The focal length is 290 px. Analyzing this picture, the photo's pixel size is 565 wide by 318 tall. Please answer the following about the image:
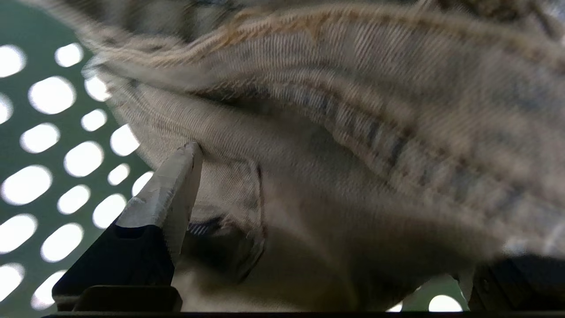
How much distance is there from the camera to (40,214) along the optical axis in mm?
171

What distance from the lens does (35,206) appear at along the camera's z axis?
0.17 m

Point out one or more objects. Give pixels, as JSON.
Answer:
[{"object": "garment", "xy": [335, 133]}]

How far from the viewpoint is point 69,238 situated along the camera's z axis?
0.582 feet

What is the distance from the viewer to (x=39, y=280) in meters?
0.17

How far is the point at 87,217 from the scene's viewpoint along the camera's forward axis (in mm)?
183
